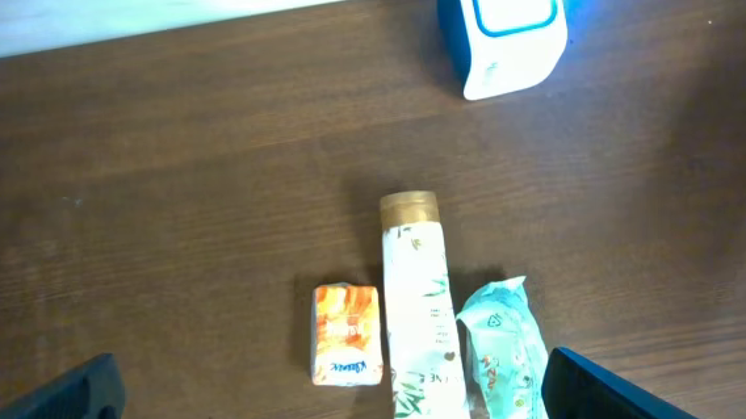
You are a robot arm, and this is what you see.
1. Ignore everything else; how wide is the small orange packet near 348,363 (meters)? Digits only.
0.053
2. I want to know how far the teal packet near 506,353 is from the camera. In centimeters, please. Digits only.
31.3
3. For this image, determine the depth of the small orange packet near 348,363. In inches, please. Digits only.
13.1
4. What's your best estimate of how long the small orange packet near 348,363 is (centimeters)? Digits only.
7.8
